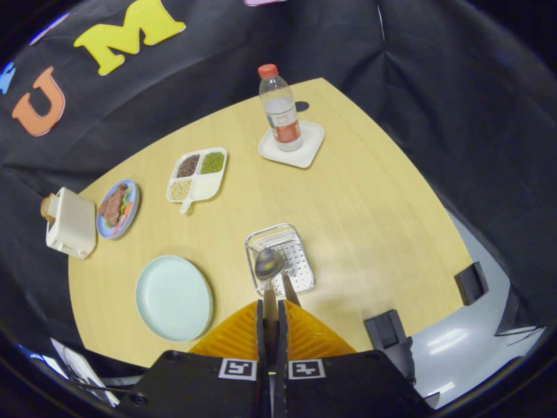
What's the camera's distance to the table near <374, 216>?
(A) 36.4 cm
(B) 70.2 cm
A
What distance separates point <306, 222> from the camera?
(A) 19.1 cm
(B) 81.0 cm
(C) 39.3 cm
C
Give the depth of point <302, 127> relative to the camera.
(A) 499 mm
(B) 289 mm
A
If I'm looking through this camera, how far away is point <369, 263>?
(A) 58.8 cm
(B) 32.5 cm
B
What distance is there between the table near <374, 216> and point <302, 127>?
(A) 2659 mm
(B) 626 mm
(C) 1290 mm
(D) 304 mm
D
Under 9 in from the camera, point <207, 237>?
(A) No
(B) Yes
A
